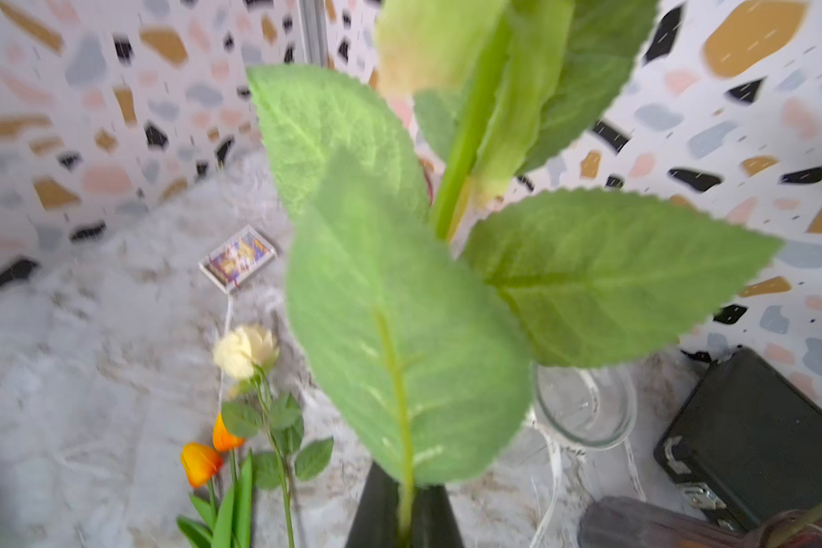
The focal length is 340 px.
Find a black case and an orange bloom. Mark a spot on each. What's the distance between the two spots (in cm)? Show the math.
Black case: at (756, 455), depth ≈ 39.3 cm
Orange bloom: at (201, 459), depth ≈ 35.9 cm
Difference across the image ≈ 63.1 cm
Depth difference = 39.3 - 35.9 = 3.4 cm
Total distance = √(difference across the image² + depth difference²) = √(63.1² + 3.4²) = 63.2 cm
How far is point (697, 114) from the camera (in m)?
0.36
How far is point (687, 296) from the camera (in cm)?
6.1
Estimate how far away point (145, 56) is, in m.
0.47
